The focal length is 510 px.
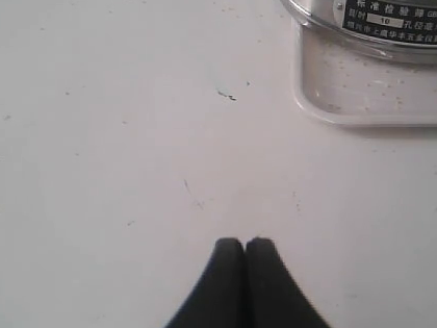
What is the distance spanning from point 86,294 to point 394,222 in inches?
5.80

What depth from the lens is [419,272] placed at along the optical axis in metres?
0.227

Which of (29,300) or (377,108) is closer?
(29,300)

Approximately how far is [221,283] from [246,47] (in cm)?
27.2

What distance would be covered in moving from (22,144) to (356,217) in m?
0.196

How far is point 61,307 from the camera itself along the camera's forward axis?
0.773ft

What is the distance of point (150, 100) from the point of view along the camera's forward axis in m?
0.322

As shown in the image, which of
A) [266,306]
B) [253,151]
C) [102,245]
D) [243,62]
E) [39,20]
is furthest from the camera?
[39,20]

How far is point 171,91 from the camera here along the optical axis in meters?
0.326

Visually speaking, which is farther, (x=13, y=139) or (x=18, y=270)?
(x=13, y=139)

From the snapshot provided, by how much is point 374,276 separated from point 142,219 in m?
0.115

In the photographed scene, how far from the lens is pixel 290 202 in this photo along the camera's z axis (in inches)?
10.20

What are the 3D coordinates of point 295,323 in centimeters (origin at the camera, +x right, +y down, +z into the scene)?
(1.2, 2.5, 8.2)

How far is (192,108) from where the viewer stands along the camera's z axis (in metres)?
0.313

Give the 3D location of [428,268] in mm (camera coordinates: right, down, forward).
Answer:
(93, 46, 227)

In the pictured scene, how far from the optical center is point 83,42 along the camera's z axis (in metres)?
0.371

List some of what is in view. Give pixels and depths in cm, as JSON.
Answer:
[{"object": "white tray", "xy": [374, 99], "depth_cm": 29.8}]

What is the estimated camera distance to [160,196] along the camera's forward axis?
0.889 feet
